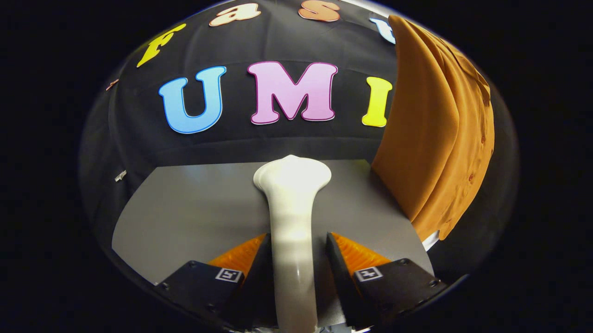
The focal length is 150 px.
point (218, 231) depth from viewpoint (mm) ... 150
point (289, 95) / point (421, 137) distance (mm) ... 508
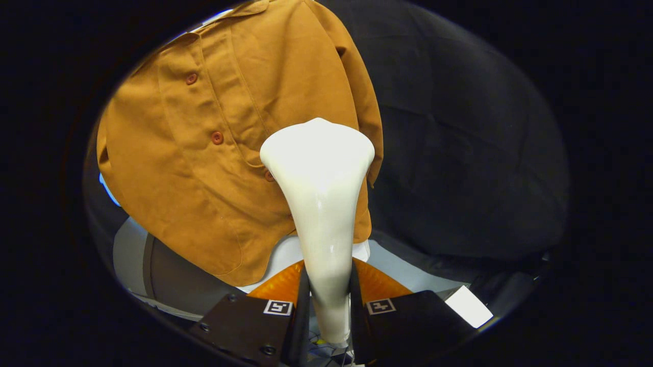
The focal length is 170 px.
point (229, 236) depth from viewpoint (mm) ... 209
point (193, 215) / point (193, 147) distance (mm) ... 107
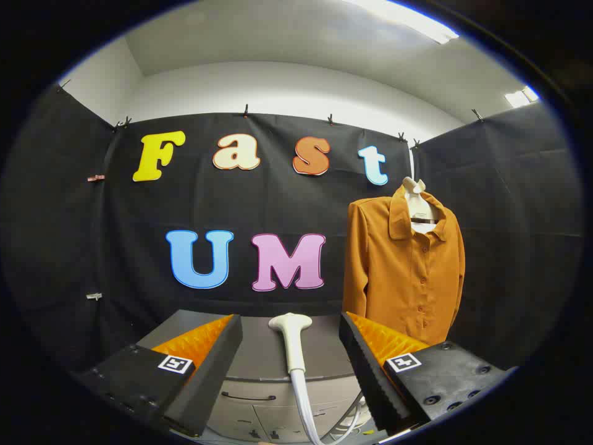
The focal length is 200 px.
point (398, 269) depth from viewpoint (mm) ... 449
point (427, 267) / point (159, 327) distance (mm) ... 737
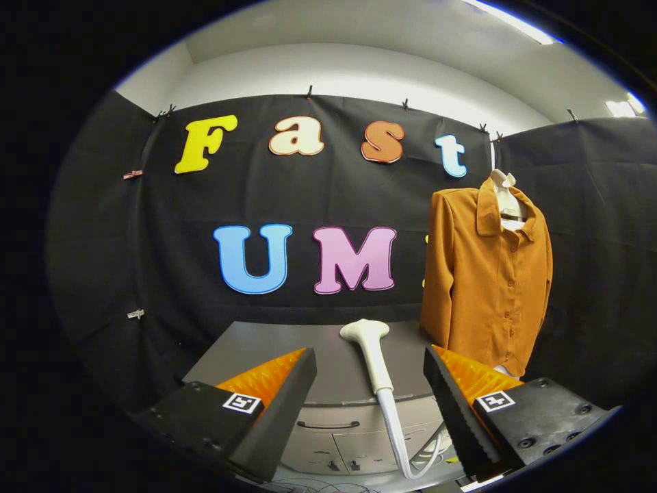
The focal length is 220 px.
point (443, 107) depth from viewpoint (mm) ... 958
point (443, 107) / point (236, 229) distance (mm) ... 1340
